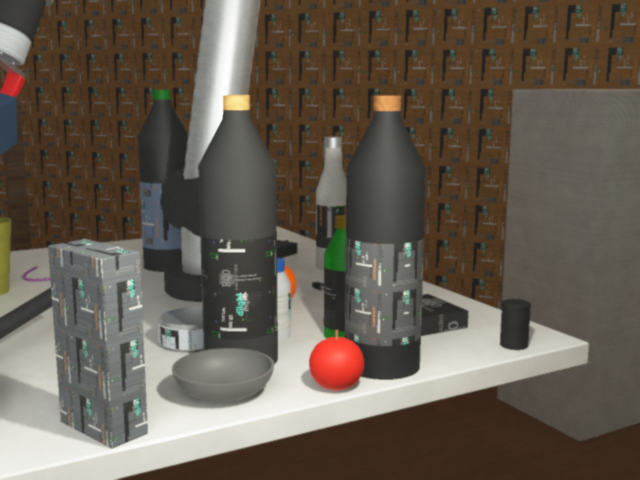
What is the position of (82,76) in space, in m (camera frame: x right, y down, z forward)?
(-1.200, -0.826, 3.867)

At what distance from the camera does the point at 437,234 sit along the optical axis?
11.120ft

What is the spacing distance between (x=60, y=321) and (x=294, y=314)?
430 millimetres

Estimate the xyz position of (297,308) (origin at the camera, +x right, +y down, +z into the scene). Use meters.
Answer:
(-0.033, 0.100, 1.121)

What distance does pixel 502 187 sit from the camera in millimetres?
3253

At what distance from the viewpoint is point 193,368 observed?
83.9 centimetres

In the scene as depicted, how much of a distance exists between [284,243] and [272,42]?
221.8 centimetres

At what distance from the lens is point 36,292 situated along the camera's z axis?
120.3cm

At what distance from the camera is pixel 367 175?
81.3 cm

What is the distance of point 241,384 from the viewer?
0.763m

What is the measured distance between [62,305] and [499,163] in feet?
9.007

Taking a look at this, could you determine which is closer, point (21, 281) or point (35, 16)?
point (35, 16)

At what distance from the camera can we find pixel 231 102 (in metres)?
0.840

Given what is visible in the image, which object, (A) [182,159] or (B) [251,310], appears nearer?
(B) [251,310]

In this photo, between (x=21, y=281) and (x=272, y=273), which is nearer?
(x=272, y=273)

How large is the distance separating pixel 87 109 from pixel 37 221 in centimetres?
70.6

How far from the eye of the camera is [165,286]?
1187mm

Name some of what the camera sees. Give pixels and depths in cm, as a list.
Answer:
- bottle (154, 171): 129.9 cm
- box (99, 340): 67.7 cm
